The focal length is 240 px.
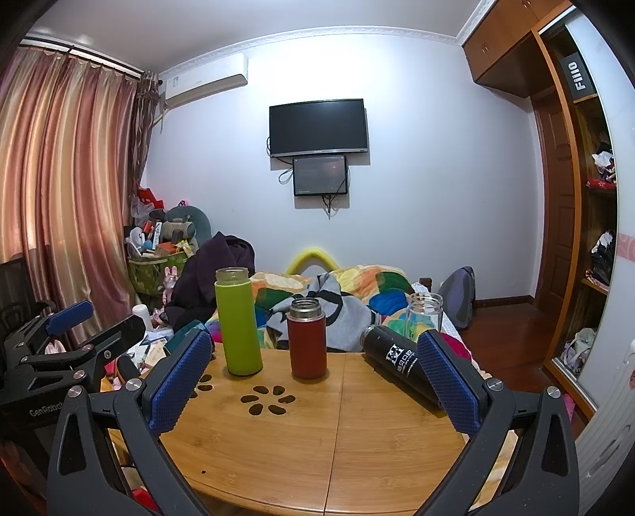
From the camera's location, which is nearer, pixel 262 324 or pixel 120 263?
pixel 262 324

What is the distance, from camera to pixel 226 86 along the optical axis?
166.6cm

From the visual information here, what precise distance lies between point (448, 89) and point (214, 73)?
6.608ft

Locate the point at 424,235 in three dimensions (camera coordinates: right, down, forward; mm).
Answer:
(888, -221, 1784)

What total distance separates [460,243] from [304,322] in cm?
188.0

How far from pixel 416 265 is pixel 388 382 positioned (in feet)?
5.498

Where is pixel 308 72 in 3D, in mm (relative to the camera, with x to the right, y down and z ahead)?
(-26, -1578, 1580)

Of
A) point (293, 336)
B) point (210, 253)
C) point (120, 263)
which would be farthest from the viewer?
point (120, 263)

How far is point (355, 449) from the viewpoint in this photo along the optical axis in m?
0.222

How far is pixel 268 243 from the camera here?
6.499ft

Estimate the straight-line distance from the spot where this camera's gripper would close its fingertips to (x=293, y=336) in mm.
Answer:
251

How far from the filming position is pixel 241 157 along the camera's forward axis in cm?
183.4

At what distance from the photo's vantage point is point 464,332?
60.55 inches

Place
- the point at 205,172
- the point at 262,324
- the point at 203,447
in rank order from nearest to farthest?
the point at 203,447 < the point at 262,324 < the point at 205,172

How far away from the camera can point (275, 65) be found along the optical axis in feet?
5.216

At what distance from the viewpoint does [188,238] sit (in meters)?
1.817

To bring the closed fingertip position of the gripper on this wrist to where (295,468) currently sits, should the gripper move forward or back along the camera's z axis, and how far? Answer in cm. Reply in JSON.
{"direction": "forward", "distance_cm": 6.6}

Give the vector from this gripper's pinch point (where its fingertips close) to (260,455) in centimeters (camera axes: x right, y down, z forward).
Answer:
(-5.9, 18.3, 8.5)

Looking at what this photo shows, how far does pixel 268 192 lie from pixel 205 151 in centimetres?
72.7

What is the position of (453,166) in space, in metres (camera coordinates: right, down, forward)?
(1.141, -0.777, 1.614)

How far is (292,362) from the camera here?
1.249 ft

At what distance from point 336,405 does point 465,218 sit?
1937 mm

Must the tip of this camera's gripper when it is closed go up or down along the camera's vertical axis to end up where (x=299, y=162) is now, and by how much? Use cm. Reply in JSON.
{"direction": "up", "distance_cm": 79.2}

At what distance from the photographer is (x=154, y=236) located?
173.0 centimetres

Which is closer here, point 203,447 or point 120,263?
point 203,447

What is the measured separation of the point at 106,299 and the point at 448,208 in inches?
108.15

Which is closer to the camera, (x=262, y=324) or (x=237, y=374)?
(x=237, y=374)
